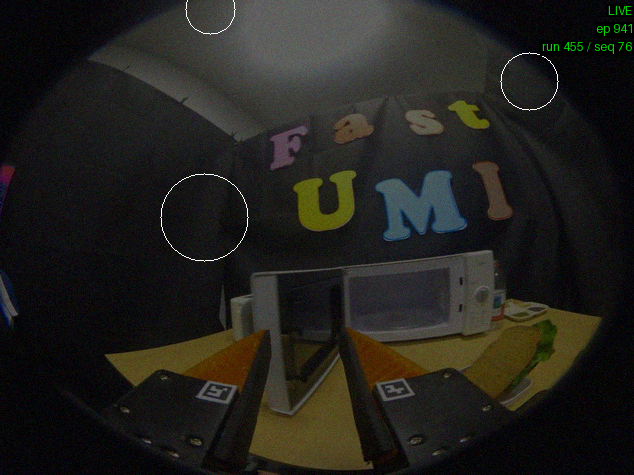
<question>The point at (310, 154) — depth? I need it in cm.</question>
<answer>~109.3 cm</answer>
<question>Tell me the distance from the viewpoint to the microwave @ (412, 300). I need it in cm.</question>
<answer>~49.4 cm</answer>
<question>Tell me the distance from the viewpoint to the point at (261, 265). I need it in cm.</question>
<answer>~102.3 cm</answer>
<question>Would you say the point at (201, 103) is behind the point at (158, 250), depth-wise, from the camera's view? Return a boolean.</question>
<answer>True</answer>
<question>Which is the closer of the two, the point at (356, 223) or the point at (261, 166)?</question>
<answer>The point at (356, 223)</answer>
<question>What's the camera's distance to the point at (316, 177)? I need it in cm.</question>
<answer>~102.9 cm</answer>
